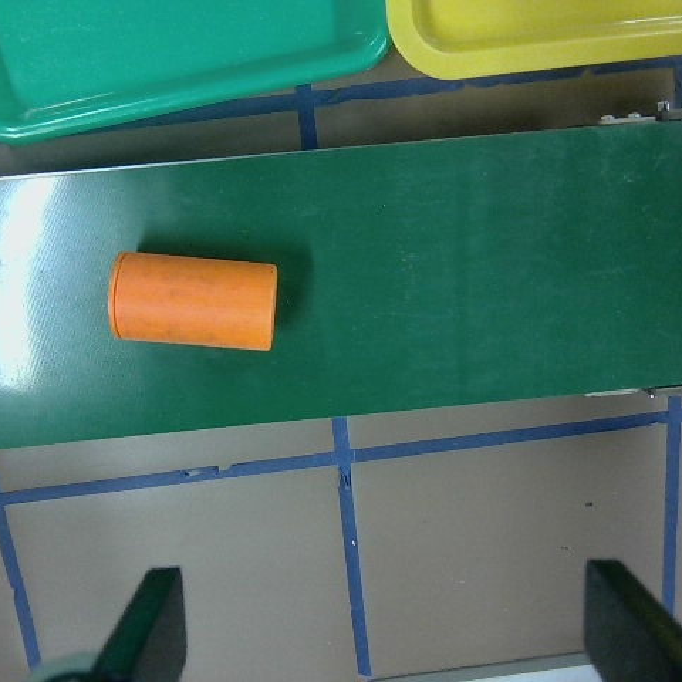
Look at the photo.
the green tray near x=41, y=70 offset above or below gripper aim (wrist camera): 19.2 cm up
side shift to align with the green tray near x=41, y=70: 18.4 cm to the left
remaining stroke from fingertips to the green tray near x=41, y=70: 25.3 cm
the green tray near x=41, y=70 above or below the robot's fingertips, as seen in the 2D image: above
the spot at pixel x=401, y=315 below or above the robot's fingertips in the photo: above
